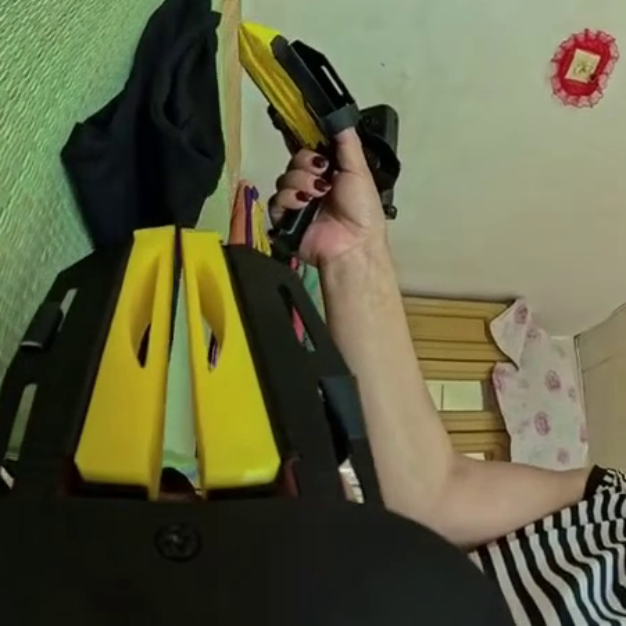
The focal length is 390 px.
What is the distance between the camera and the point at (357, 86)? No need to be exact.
About 104 centimetres.
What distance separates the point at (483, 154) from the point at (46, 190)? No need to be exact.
About 147 centimetres.
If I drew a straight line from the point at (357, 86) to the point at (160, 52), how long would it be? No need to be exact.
About 95 centimetres.
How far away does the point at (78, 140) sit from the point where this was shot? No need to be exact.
About 16 centimetres.
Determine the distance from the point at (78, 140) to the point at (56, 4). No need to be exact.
About 7 centimetres.
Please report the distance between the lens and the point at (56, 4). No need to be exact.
About 12 centimetres.
